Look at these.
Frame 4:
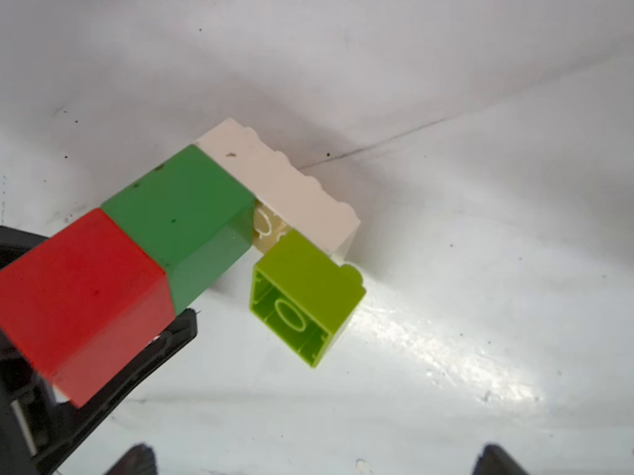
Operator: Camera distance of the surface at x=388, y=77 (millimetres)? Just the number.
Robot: 143
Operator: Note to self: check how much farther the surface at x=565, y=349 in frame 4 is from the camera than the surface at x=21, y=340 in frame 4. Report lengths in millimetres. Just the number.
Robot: 32
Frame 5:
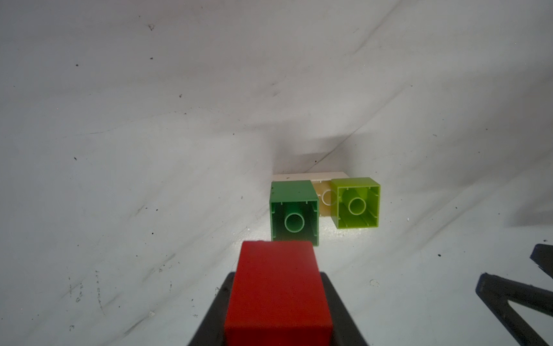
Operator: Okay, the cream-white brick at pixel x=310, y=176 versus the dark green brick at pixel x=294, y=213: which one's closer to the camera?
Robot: dark green brick
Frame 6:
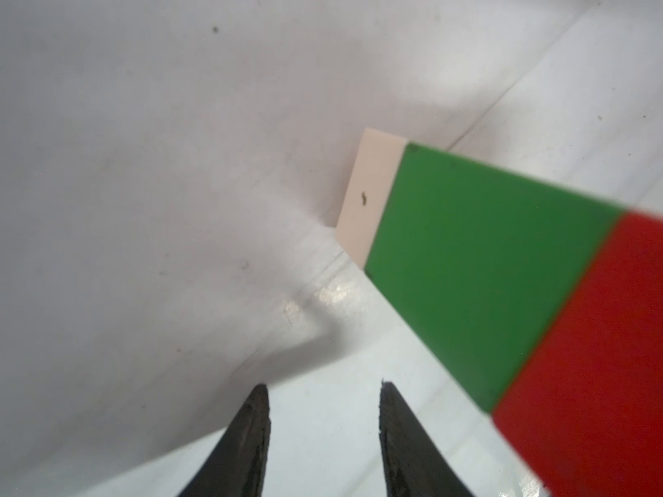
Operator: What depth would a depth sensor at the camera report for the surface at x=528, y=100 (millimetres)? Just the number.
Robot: 108
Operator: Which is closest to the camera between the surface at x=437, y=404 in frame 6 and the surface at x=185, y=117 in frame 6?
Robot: surface at x=185, y=117 in frame 6
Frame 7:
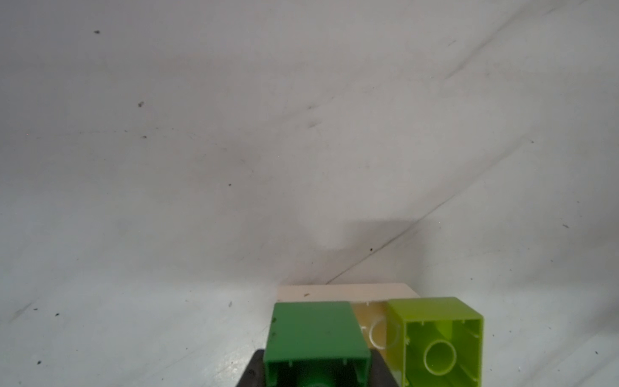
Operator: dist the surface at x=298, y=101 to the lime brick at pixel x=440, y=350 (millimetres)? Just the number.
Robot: 114
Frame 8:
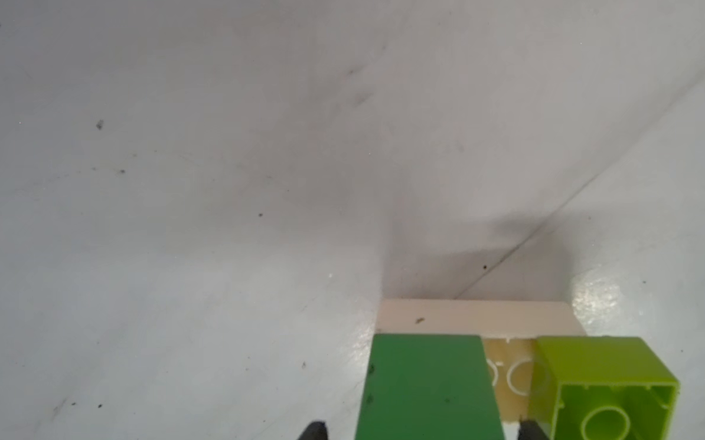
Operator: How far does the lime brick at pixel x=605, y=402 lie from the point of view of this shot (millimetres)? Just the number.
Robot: 88
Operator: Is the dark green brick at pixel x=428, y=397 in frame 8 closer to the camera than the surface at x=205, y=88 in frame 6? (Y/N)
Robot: N.
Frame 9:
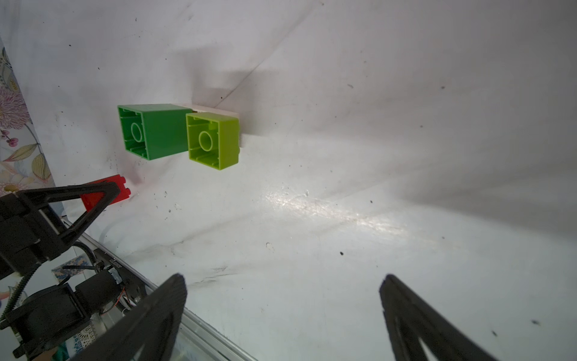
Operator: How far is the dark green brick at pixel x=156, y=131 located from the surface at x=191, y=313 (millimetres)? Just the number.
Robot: 302
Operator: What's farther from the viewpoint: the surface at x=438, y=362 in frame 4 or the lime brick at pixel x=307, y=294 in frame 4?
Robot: surface at x=438, y=362 in frame 4
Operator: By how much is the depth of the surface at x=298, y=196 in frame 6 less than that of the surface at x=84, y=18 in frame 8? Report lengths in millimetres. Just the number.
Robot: 45
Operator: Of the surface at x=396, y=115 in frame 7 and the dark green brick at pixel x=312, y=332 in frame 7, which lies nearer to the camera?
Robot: dark green brick at pixel x=312, y=332 in frame 7
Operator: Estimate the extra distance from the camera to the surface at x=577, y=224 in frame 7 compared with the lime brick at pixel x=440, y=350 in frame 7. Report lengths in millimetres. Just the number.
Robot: 38
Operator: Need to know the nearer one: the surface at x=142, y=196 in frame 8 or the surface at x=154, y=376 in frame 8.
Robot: surface at x=142, y=196 in frame 8
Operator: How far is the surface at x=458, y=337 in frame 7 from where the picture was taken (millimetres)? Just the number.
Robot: 106
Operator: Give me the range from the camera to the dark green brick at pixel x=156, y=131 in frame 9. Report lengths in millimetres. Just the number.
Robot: 140
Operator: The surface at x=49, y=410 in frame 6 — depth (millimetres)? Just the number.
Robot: 69
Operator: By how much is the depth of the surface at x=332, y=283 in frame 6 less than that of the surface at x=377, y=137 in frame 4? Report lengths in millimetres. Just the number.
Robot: 55
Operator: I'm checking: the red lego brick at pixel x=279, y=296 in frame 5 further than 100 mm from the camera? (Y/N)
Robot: N.
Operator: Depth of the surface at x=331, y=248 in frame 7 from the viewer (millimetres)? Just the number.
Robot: 138
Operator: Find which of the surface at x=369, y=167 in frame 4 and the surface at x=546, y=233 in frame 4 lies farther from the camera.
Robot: surface at x=369, y=167 in frame 4
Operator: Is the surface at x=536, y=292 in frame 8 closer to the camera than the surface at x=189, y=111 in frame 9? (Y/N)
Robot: Y.
